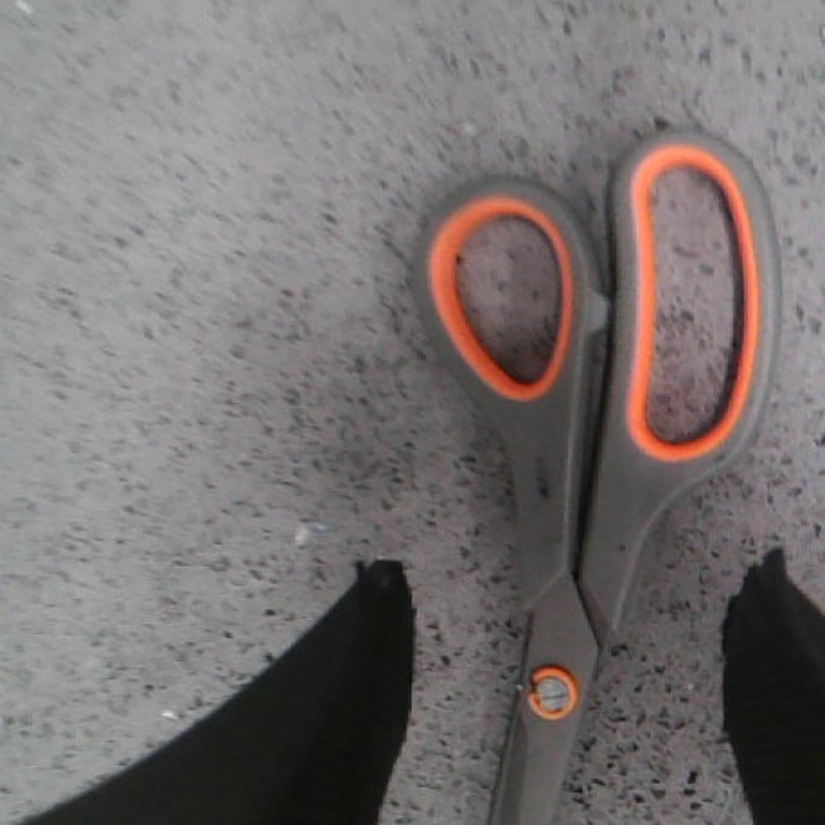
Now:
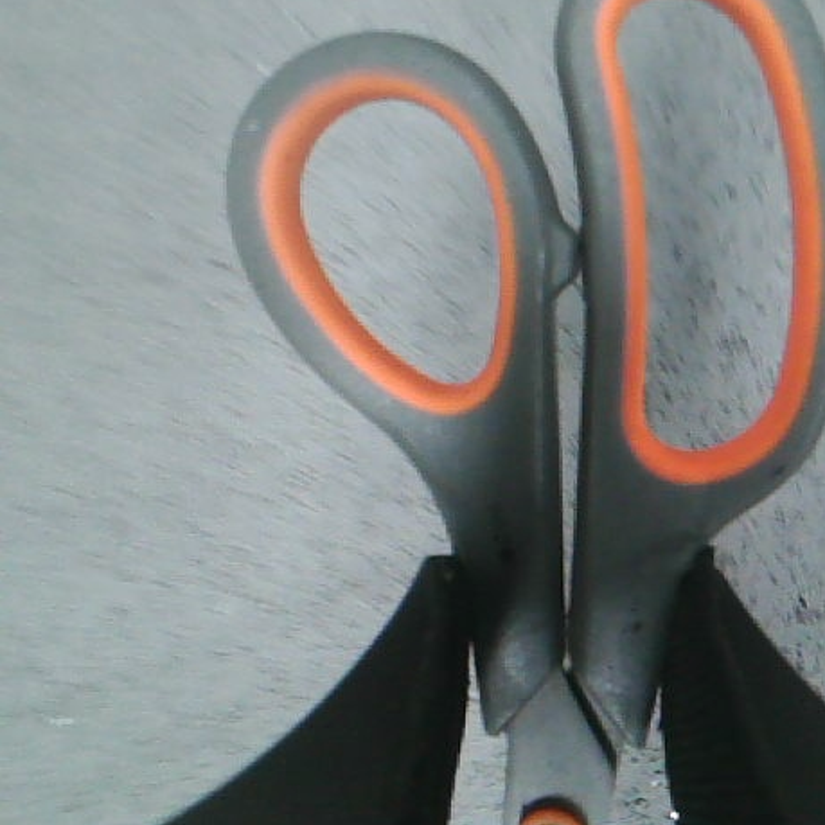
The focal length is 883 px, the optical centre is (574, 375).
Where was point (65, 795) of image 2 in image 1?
out of view
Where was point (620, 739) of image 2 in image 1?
moved
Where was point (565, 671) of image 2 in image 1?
moved
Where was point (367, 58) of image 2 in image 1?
moved
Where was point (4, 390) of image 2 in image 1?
out of view
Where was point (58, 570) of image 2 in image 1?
out of view
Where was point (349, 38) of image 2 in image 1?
moved
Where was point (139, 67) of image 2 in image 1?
out of view
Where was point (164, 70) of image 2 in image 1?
out of view
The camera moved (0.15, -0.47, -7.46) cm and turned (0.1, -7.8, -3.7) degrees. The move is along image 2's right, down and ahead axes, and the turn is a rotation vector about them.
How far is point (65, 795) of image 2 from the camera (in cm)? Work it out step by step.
Same point in image 1: out of view, so can't triangulate
Depth ≈ 34.1 cm
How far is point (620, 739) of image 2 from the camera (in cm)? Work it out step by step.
Same point in image 1: it moved, so can't triangulate
Depth ≈ 11.4 cm
